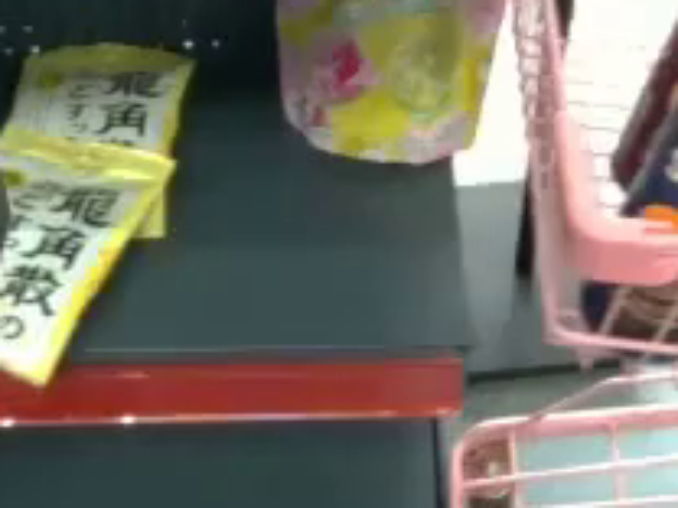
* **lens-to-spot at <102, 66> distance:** 81 cm
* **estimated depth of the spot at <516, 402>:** 120 cm
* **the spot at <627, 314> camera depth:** 51 cm
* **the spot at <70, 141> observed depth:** 75 cm
